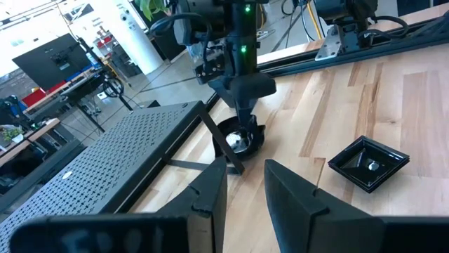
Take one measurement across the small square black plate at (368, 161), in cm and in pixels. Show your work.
Real size ≈ 6.1 cm
Edges: (353, 142), (384, 180)
Size in pixels = √((384 − 353)² + (180 − 142)²) = 49 px
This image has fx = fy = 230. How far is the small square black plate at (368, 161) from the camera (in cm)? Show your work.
Distance from the camera = focal length × real size / size in pixels = 230 × 6.1 / 49 = 28.6 cm
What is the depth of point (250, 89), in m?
0.32
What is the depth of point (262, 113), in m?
0.51
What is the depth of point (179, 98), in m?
3.49
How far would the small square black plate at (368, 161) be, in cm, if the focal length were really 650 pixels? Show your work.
Distance from the camera = focal length × real size / size in pixels = 650 × 6.1 / 49 = 80.9 cm
